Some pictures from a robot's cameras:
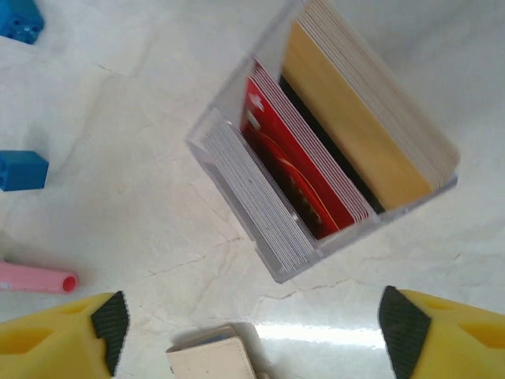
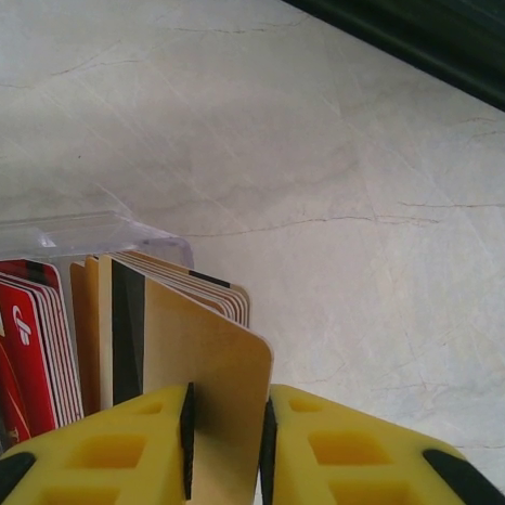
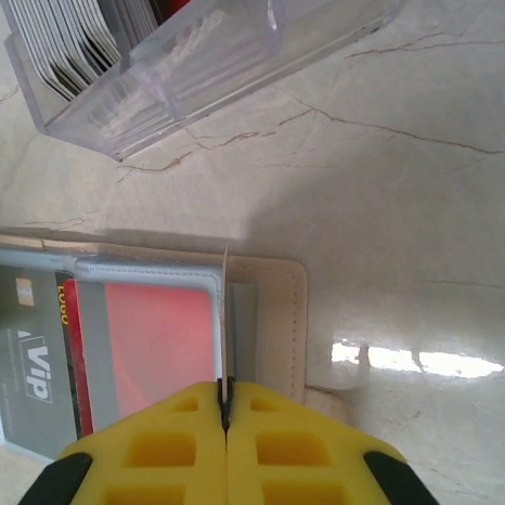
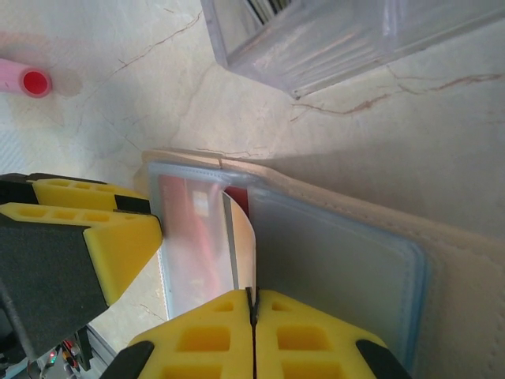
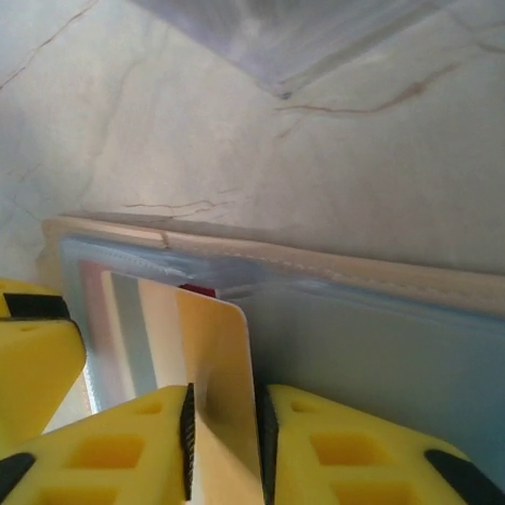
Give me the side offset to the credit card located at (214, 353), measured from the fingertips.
0.3 centimeters to the left.
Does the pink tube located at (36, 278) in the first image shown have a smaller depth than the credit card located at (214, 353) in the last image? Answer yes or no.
No.
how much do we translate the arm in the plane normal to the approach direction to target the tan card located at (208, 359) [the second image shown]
0.4 centimeters to the left / 1.4 centimeters up.
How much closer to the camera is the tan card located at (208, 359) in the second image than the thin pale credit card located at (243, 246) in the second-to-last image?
4.0 centimeters.
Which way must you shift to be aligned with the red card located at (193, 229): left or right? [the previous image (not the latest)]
Left.
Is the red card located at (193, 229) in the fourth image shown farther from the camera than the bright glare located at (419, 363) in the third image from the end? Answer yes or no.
Yes.
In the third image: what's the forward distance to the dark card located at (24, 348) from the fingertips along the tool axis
Roughly 7.2 centimeters.
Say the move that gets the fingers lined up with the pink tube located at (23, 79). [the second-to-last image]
16.1 centimeters to the left / 4.7 centimeters up.
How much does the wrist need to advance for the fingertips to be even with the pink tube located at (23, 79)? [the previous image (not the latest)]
Roughly 16.0 centimeters.
